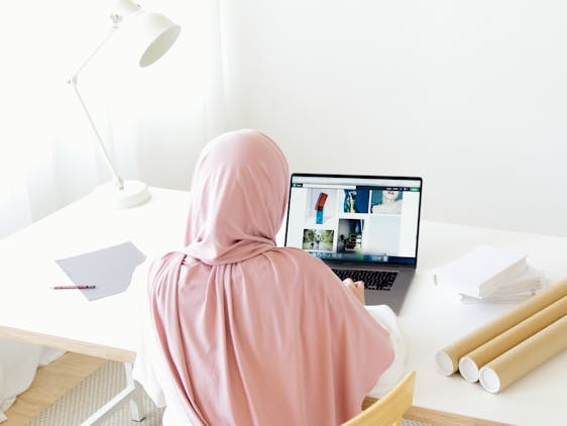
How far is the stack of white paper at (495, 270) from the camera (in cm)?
206.8
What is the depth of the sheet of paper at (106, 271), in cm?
226.6
